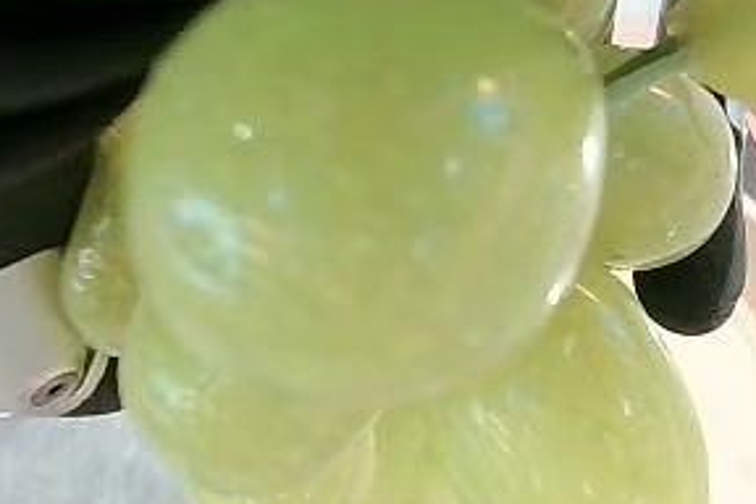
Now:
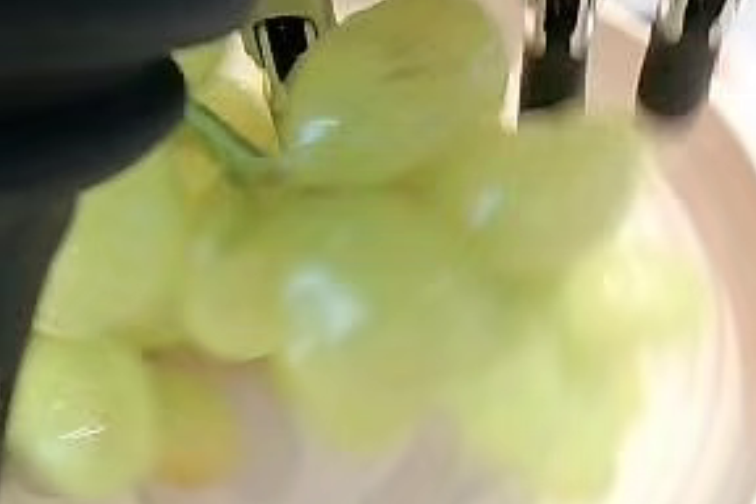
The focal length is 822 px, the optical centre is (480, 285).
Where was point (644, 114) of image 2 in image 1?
moved
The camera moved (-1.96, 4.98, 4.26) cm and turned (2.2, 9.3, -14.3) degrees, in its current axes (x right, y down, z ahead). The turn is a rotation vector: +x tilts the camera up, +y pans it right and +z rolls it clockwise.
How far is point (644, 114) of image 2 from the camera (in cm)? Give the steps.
In image 1: it moved, so can't triangulate
Depth ~ 13.6 cm
